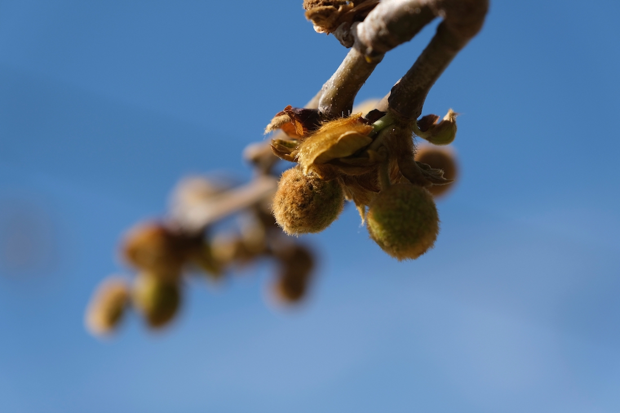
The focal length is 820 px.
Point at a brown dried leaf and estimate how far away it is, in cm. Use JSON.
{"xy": [334, 141], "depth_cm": 10.8}
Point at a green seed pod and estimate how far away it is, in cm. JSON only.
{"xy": [403, 221], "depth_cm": 10.6}
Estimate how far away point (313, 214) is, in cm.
11.3
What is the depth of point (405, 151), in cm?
11.2
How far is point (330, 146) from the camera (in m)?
0.11
